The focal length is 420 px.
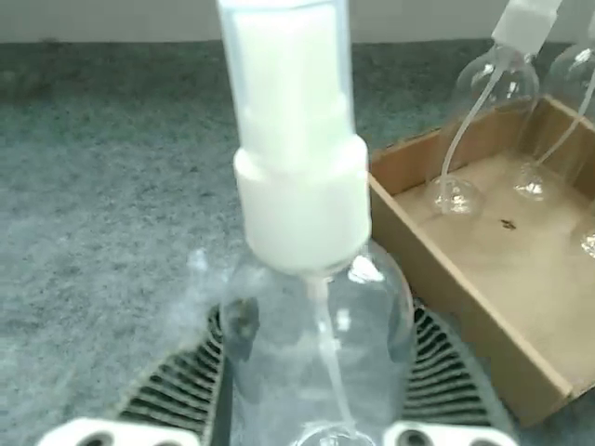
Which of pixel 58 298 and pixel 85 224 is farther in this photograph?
pixel 85 224

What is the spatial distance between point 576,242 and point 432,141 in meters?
0.107

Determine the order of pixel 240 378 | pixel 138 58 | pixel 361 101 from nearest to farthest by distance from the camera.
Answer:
pixel 240 378 → pixel 361 101 → pixel 138 58

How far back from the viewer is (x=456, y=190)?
0.284 m

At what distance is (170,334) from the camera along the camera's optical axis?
0.730 feet

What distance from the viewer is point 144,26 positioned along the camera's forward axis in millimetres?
415

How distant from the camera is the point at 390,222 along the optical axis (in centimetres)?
23.0

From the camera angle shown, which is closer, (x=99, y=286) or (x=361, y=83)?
(x=99, y=286)

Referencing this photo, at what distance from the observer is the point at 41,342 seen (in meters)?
0.220

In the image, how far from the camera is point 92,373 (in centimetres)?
21.0

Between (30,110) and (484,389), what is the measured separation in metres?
0.404

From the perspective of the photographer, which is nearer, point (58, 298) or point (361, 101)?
point (58, 298)

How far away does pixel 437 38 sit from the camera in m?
0.418

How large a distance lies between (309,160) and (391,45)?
1.270 ft

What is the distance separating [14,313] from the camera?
0.231m

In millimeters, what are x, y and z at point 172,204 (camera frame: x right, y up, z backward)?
(-92, 13, -283)

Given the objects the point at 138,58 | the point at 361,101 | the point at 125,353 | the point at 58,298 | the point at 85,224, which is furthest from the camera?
the point at 138,58

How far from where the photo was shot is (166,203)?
0.283 metres

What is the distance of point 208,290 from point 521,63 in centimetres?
19.9

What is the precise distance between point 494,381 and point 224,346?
15.1 centimetres

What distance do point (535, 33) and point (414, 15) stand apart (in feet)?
0.794

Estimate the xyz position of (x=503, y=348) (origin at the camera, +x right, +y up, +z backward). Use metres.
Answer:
(0.085, -0.055, -0.183)

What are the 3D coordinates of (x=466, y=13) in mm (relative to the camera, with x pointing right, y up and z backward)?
(150, 200, -401)
